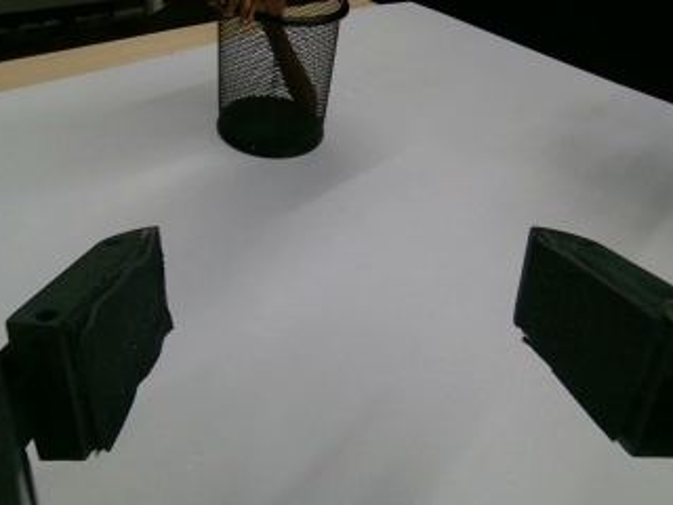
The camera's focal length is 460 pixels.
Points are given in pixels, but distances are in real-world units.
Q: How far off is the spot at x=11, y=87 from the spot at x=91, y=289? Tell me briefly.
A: Best guess: 418 millimetres.
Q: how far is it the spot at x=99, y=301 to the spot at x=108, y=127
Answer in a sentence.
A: I'd say 304 millimetres.
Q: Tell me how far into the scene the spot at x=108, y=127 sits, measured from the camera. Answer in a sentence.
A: I'd say 326 millimetres.
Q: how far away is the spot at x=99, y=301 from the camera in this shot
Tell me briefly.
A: Roughly 71 millimetres from the viewpoint.
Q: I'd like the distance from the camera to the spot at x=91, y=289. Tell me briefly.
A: Roughly 71 millimetres from the viewpoint.
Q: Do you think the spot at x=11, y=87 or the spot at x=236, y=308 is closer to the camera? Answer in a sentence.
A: The spot at x=236, y=308 is in front.
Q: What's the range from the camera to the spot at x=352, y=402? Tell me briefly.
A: 206 millimetres, roughly.
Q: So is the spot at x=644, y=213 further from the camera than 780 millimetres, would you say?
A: Nope.
